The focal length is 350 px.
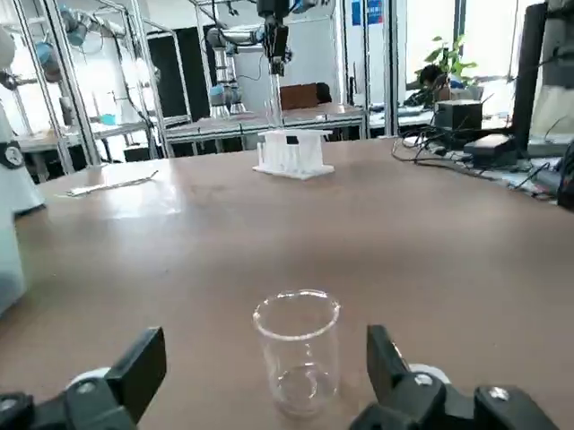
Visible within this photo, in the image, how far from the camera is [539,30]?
76.3 cm

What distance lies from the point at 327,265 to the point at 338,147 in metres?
0.870

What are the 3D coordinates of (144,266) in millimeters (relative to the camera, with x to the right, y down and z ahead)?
(-175, 61, 422)

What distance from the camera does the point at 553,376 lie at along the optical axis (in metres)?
0.210

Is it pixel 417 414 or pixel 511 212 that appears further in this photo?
pixel 511 212

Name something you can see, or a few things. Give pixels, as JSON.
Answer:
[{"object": "beaker", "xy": [297, 349]}]

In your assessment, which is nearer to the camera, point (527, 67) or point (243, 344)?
point (243, 344)

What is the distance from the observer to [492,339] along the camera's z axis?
244 mm

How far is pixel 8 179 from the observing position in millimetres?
678

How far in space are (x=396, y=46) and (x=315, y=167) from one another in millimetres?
699

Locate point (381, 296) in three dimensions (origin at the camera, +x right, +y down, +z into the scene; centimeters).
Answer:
(8.4, 7.2, 31.1)

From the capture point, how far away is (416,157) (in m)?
0.891

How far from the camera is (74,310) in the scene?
33.9cm

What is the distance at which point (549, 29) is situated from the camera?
2.571ft

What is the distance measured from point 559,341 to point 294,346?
184mm

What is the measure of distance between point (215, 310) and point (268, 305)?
48 millimetres

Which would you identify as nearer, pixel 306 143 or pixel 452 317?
pixel 452 317

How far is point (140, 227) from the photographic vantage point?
568 mm
